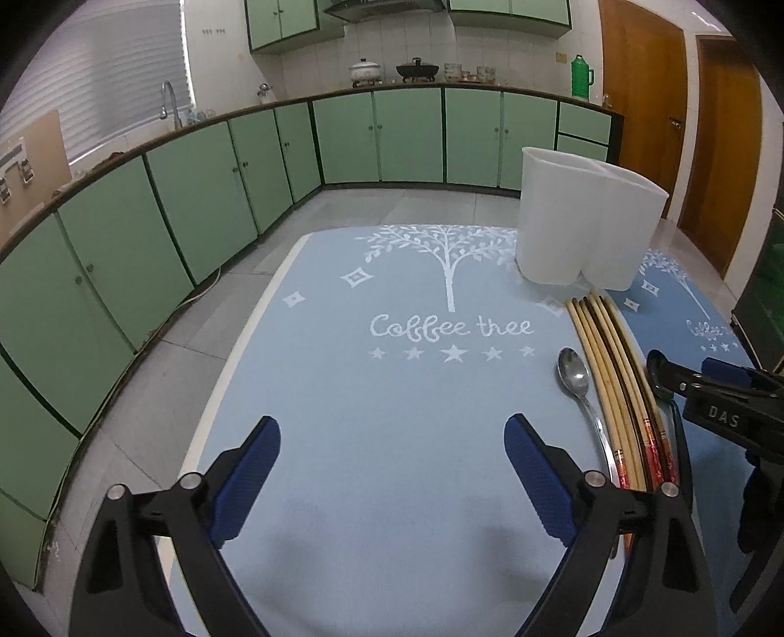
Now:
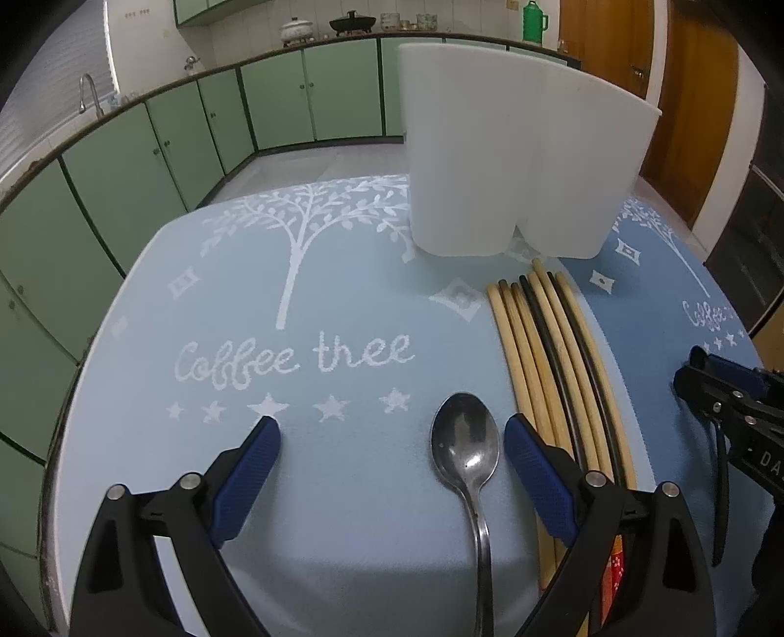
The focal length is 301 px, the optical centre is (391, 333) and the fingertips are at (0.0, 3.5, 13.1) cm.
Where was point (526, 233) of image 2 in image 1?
[586, 274]
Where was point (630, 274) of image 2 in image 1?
[650, 301]
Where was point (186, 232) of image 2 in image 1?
[341, 244]
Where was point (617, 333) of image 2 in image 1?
[641, 334]
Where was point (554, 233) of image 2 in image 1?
[602, 274]
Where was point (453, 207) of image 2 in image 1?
[548, 254]
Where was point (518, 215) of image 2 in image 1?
[582, 263]
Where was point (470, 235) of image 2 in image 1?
[556, 271]
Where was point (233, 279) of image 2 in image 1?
[404, 280]
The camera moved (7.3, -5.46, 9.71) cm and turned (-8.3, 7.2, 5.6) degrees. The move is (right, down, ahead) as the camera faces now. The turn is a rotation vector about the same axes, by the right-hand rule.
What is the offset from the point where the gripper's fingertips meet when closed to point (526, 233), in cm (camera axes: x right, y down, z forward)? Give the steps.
Same point in image 1: (586, 274)
Lens distortion: too large to triangulate
Estimated depth ~ 17.7 cm
Right of the camera ~ 8.9 cm
Down from the camera ~ -6.6 cm
From the fingertips = (right, down, depth) - fingertips = (8.9, -6.6, 17.7) - (0.0, 3.5, 13.1) = (8.9, -10.1, 4.6) cm
Is that point where the fingertips would close? no
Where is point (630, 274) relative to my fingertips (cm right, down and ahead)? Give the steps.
Same point in image 1: (650, 301)
Lens distortion: too large to triangulate
Estimated depth ~ 16.7 cm
Right of the camera ~ 17.6 cm
Down from the camera ~ -4.4 cm
From the fingertips = (right, down, depth) - fingertips = (17.6, -4.4, 16.7) - (0.0, 3.5, 13.1) = (17.6, -7.9, 3.6) cm
Is that point where the fingertips would close? no
